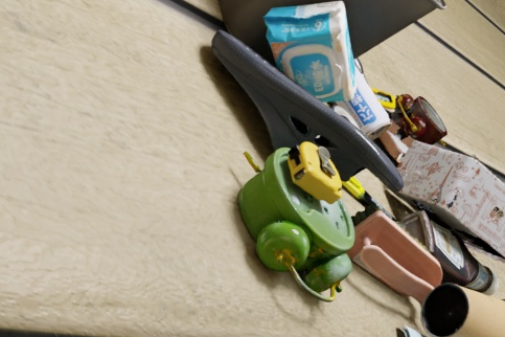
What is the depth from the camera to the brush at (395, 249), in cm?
104.6
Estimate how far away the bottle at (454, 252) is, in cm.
123.2
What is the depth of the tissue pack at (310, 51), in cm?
111.8
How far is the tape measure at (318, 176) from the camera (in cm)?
90.5
